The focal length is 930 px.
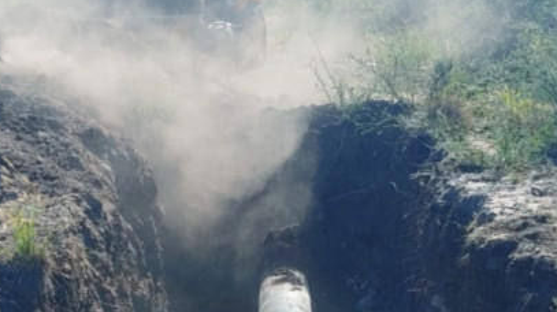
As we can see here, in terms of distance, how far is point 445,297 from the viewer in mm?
9219

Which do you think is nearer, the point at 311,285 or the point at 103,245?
the point at 103,245

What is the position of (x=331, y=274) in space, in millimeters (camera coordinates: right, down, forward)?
(713, 1581, 12413)

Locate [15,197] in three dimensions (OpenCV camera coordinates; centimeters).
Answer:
(-257, 41, 912)

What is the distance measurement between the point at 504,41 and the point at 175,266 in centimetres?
689

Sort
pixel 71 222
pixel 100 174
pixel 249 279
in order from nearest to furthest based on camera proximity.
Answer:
pixel 71 222, pixel 100 174, pixel 249 279

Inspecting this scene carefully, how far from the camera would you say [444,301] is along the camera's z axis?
9.26 metres

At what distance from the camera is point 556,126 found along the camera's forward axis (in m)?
10.8

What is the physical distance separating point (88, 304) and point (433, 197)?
4.02 meters

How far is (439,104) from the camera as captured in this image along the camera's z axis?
39.6ft

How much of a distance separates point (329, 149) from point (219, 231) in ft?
6.29

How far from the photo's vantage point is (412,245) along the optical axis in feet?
35.6

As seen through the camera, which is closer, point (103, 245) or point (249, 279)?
point (103, 245)

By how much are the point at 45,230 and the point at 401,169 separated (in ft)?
17.0

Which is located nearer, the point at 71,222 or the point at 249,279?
the point at 71,222

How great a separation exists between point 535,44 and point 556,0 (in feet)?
9.38

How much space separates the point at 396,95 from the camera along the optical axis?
12.8 metres

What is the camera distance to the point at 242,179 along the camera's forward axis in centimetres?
1327

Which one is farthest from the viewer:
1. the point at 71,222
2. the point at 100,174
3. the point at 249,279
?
the point at 249,279

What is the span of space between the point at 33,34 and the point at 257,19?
5.28m

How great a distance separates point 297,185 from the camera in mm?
13162

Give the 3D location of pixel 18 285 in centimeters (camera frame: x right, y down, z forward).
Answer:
(-208, 103, 741)

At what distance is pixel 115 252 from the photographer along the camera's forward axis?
9888mm
